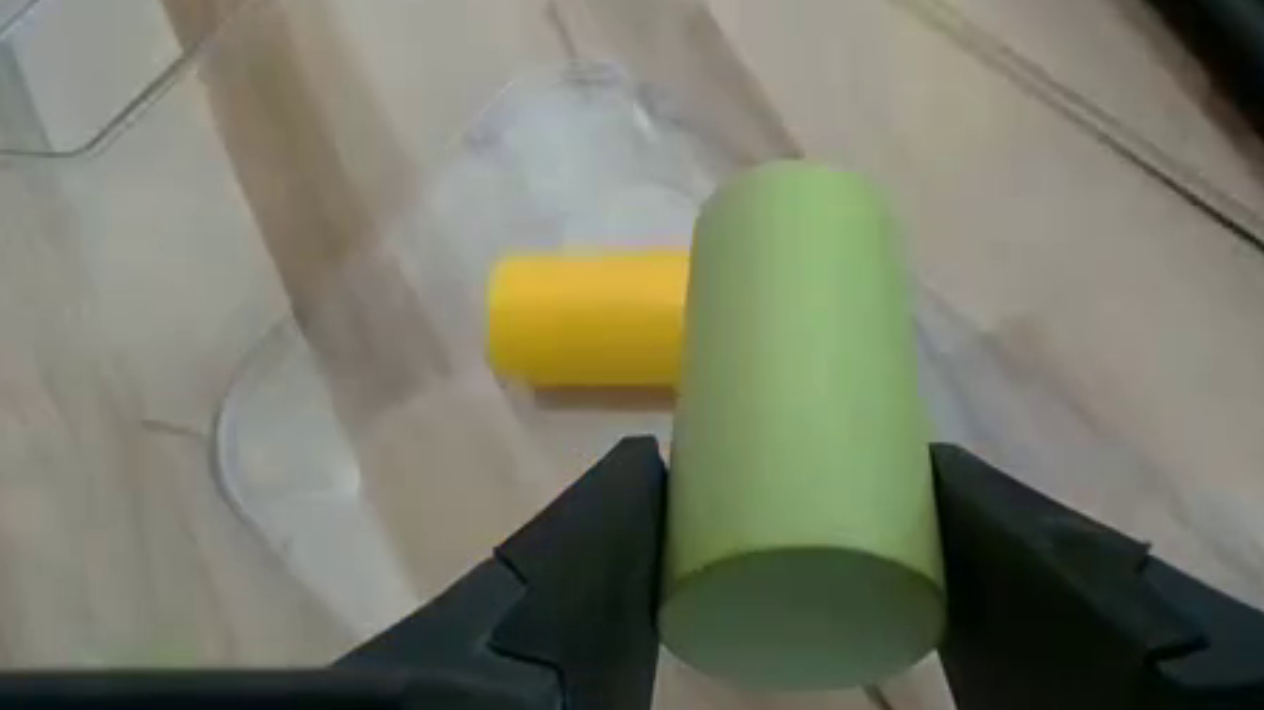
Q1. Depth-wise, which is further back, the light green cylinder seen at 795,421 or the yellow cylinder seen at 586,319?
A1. the yellow cylinder

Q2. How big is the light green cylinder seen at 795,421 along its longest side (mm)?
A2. roughly 64 millimeters

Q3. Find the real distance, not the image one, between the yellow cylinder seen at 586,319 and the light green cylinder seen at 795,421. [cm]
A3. roughly 10.8 centimeters

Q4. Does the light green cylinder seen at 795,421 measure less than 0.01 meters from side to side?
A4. no

